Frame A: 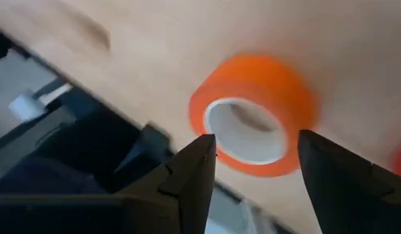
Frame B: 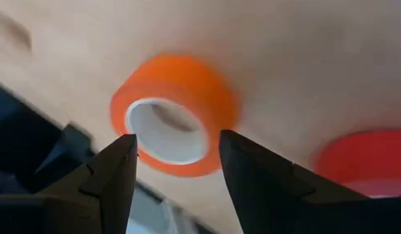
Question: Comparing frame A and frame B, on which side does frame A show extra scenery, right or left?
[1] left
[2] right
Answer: [1]

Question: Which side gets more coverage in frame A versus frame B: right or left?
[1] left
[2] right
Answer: [1]

